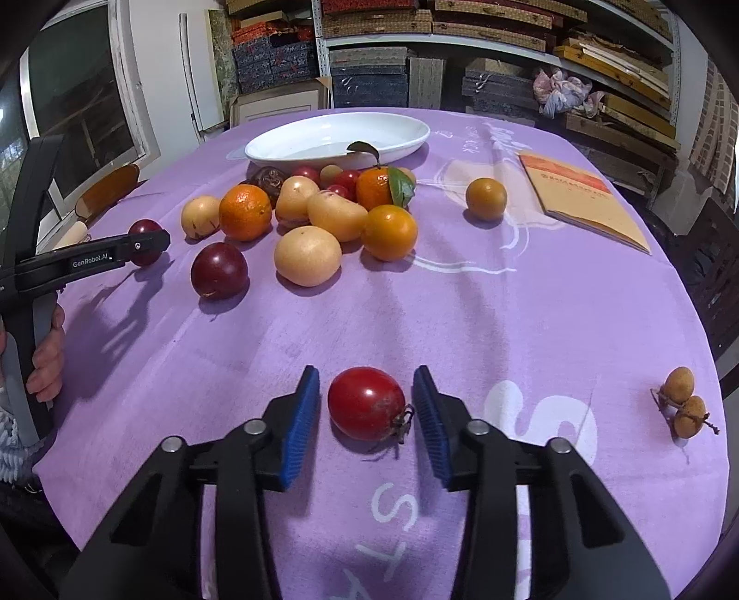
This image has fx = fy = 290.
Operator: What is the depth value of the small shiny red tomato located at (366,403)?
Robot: The camera is 10.5 cm from the small shiny red tomato located at (366,403).
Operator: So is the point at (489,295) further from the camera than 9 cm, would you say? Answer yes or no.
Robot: yes
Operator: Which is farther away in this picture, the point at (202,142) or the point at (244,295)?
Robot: It's the point at (202,142).
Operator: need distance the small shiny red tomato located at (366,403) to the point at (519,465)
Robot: approx 6.1 cm
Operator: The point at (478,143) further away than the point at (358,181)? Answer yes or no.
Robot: yes
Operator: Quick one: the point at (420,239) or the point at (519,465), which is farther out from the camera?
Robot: The point at (420,239) is more distant.
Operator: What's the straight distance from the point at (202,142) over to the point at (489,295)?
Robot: approx 174.6 cm
